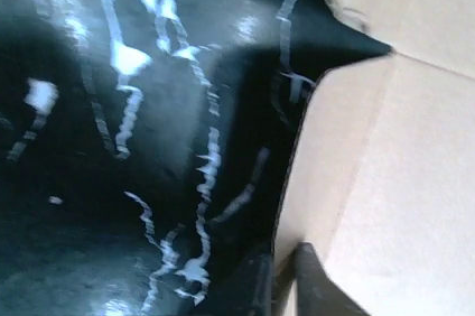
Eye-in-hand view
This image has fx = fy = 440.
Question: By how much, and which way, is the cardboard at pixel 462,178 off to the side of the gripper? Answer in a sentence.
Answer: Measured left/right from the fingertips, the cardboard at pixel 462,178 sits 88 mm to the right.

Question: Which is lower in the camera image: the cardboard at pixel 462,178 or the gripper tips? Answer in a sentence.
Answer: The gripper tips are lower in the camera image.

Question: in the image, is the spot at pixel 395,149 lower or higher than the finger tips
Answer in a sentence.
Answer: The spot at pixel 395,149 is higher in the image.

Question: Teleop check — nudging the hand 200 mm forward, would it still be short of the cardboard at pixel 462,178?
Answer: No.

